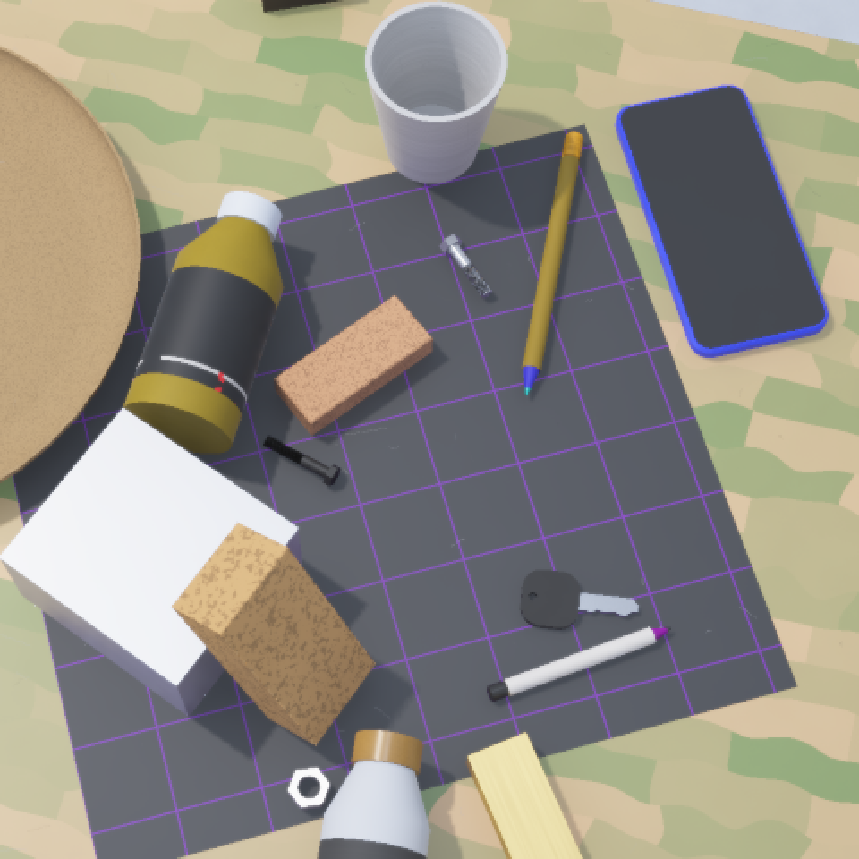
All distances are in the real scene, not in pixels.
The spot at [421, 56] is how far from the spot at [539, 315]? 14.4 centimetres
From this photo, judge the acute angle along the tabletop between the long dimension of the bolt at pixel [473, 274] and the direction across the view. 57°
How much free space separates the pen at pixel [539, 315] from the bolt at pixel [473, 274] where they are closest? 2.1 centimetres
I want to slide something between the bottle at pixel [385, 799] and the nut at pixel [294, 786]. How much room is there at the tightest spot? 0.8 centimetres
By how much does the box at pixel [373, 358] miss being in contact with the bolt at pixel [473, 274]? 3.7 centimetres
